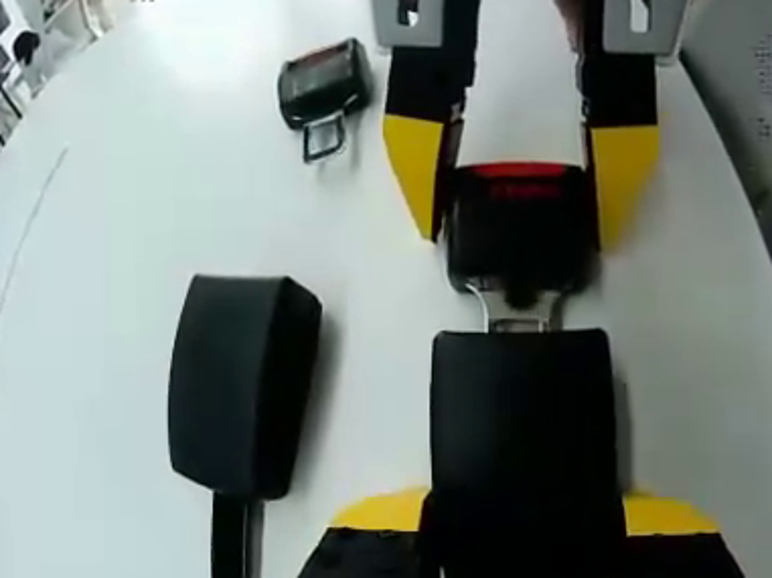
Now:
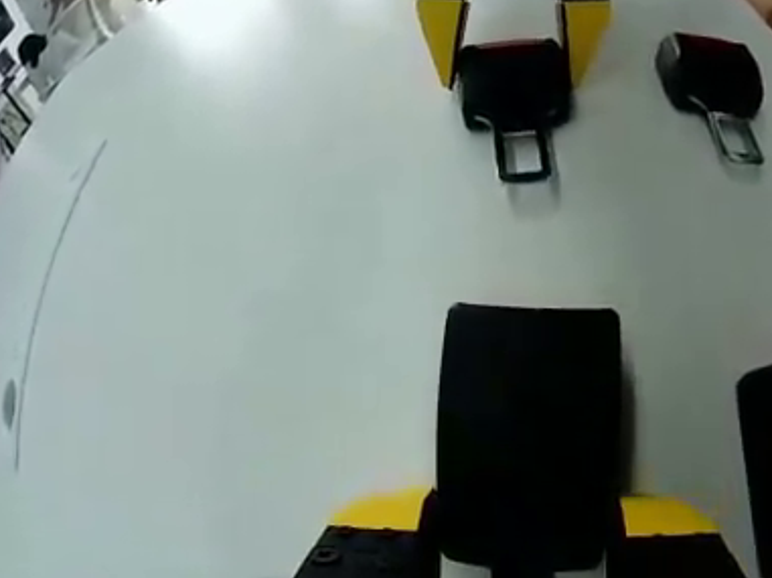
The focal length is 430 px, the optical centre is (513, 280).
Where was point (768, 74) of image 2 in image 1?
hidden
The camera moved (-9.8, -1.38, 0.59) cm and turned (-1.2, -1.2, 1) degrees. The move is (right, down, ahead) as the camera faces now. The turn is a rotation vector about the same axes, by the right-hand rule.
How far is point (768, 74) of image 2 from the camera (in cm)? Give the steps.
Same point in image 1: hidden, so can't triangulate
Depth ~ 21.2 cm
